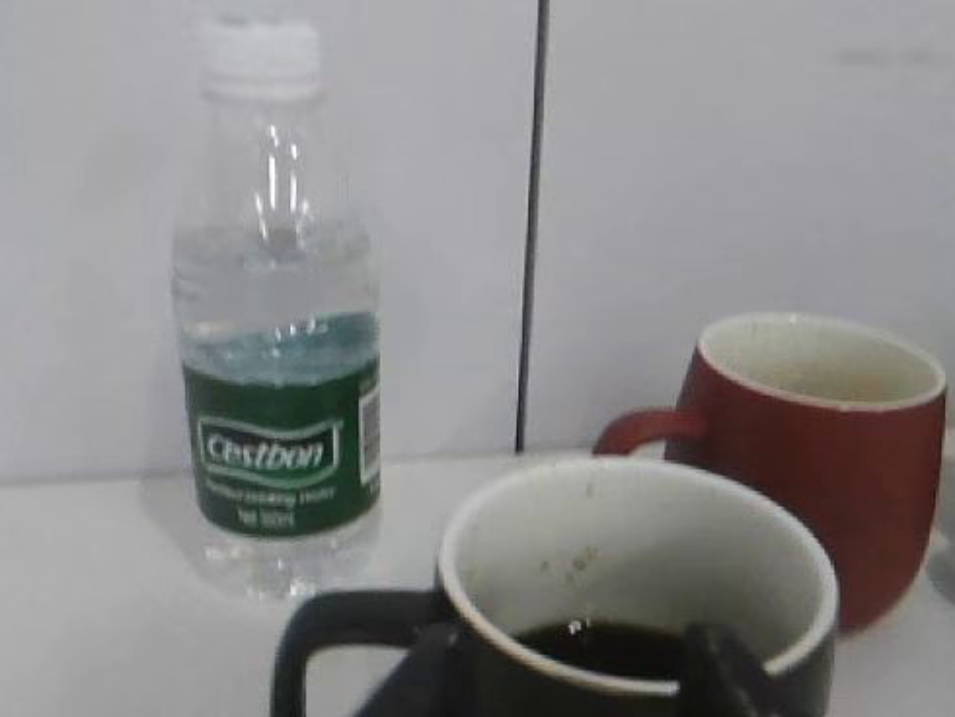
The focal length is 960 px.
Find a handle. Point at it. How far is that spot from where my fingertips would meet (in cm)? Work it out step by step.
Where the fingertips would meet: pixel (573, 687), depth ≈ 12.0 cm
Handle: pixel (640, 427), depth ≈ 29.5 cm
Ahead = object depth - fingertip depth = 29.5 - 12.0 = 17.5 cm
Right of the fingertips ≈ 2.4 cm
Down from the fingertips ≈ -3.4 cm
Distance = √(ahead² + right² + down²) = √(17.5² + 2.4² + (-3.4)²) = 18.0 cm
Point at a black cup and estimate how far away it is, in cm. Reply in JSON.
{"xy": [648, 544], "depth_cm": 23.4}
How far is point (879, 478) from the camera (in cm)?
28.2
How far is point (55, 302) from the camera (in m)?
0.341
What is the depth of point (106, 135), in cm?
32.0
